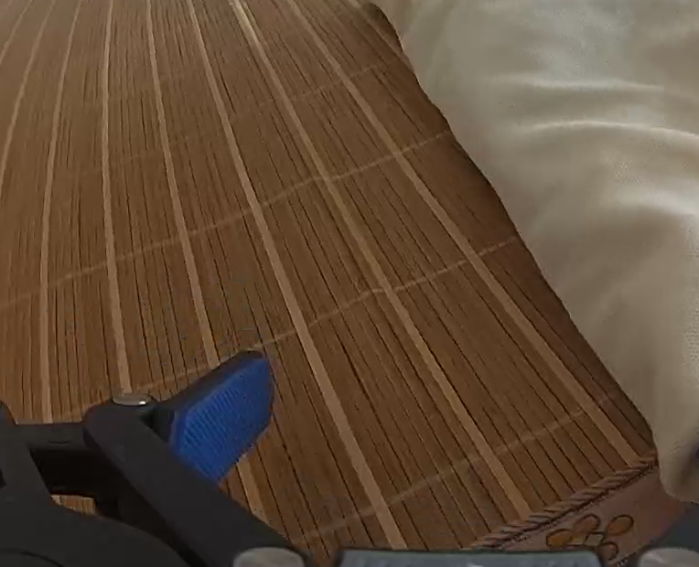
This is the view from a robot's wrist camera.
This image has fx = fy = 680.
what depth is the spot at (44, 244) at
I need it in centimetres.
Roughly 25.2 cm.

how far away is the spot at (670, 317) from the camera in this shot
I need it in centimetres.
Roughly 12.1 cm.

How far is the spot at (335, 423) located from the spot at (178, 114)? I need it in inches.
Roughly 7.3 in.

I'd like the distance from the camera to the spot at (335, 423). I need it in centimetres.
Roughly 16.9 cm.

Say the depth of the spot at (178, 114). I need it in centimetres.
Roughly 29.8 cm.

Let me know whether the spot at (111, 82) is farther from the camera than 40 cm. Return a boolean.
False

